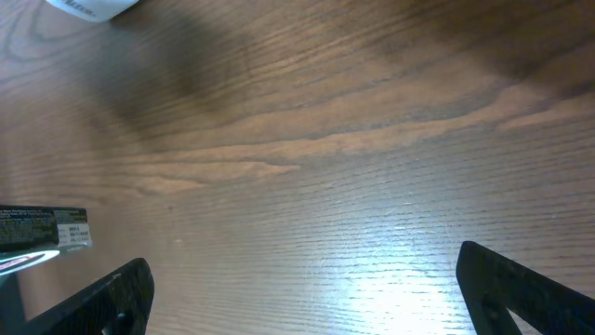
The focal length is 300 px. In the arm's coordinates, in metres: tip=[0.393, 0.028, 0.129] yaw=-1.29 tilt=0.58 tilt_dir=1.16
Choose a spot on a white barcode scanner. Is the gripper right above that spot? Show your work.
White barcode scanner: pixel (94, 14)
Going straight down, the gripper lands at: (382, 202)
Error right in the picture ≈ -0.301 m
Error up in the picture ≈ 0.179 m
Picture right, in the arm's axes = (cos(yaw), sin(yaw)) = (cos(-1.29), sin(-1.29)) = (0.277, -0.961)
Picture up, in the arm's axes = (-sin(yaw), cos(yaw)) = (0.961, 0.277)
Move = error right * picture right + error up * picture up = -0.301 * (0.277, -0.961) + 0.179 * (0.961, 0.277) = (0.089, 0.339) m
Goal = tip + move = (0.393, 0.028) + (0.089, 0.339) = (0.482, 0.367) m
Length of the move = sqrt(0.089^2 + 0.339^2) = 0.350 m
Lined up (within 0.02 m)? 0.350 >= 0.02, so no
